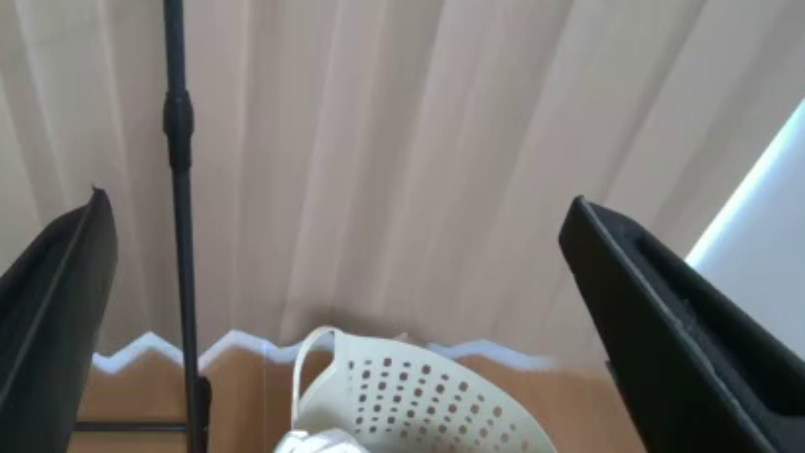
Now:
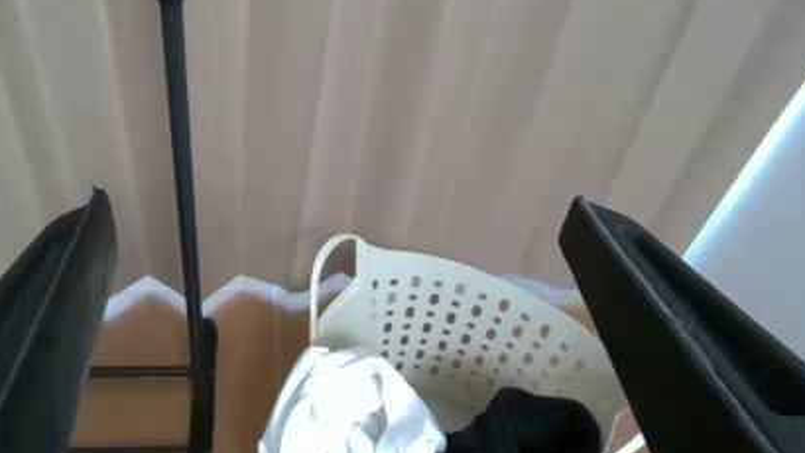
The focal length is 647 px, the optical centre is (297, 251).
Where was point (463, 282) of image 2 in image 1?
[428, 364]
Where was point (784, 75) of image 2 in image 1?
[714, 188]
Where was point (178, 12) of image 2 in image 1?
[186, 179]
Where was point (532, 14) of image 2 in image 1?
[492, 138]
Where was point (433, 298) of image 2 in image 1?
[403, 375]
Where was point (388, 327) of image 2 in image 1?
[363, 398]
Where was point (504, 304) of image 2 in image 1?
[464, 385]
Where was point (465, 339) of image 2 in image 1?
[430, 410]
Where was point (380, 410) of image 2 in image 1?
out of view
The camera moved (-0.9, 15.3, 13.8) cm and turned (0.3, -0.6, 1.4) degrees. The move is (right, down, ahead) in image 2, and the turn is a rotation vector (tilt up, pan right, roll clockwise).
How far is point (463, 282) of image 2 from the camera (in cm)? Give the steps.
In image 1: (428, 364)
Lens distortion: small
Corrected for the turn = (428, 364) rotated by (-0.3, 0.6, -1.4) degrees = (438, 364)
Shift in y = 364 - 282 = 82 px
Pixels from centre = 364 - 251 = 113 px
Depth = (focal length * move down - pixels from centre * move ahead) / shift = (647 * 15.3 - 113 * 13.8) / 82 = (9899.1 - 1559.4) / 82 = 8339.7 / 82 = 101.7 cm
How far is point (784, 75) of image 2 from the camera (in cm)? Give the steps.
In image 1: (714, 188)
Lens distortion: small
Corrected for the turn = (714, 188) rotated by (-0.3, 0.6, -1.4) degrees = (722, 181)
Shift in y = 181 - 75 = 106 px
Pixels from centre = 181 - 251 = -70 px
Depth = (focal length * move down - pixels from centre * move ahead) / shift = (647 * 15.3 - (-70) * 13.8) / 106 = (9899.1 - (-966)) / 106 = 10865.1 / 106 = 102.5 cm
